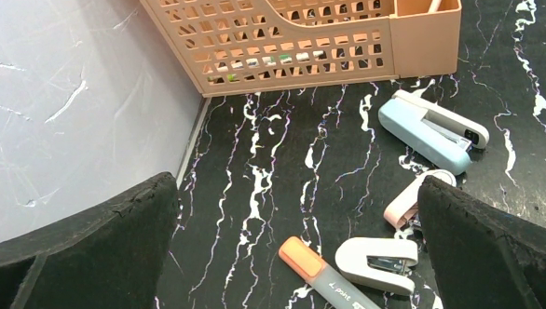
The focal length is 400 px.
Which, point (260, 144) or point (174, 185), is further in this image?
point (260, 144)

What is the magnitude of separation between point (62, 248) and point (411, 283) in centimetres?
28.9

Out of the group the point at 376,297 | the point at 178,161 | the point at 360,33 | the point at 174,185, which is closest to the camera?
the point at 174,185

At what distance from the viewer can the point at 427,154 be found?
0.381 metres

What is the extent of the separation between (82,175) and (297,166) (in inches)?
8.20

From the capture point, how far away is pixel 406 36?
0.405 m

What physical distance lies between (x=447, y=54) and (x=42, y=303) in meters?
0.434

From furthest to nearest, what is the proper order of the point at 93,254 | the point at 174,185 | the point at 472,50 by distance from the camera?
the point at 472,50
the point at 174,185
the point at 93,254

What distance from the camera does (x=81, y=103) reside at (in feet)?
1.263

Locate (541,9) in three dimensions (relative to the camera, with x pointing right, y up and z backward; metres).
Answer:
(0.323, 0.174, -0.448)

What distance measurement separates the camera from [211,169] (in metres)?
0.467

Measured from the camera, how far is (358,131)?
43.4 cm

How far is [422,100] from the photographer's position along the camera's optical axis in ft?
1.295

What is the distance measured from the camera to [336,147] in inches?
16.98

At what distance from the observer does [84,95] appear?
38.8 cm

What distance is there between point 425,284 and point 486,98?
0.209 metres

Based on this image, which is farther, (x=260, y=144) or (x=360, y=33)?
(x=260, y=144)

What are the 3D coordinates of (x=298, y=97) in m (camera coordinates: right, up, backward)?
(0.032, 0.070, -0.487)

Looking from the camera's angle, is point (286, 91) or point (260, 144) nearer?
point (260, 144)

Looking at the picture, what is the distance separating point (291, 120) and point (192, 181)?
132mm

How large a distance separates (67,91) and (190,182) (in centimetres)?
15.9

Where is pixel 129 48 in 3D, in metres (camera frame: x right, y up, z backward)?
(-0.156, 0.116, -0.444)

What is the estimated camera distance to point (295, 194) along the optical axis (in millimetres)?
415
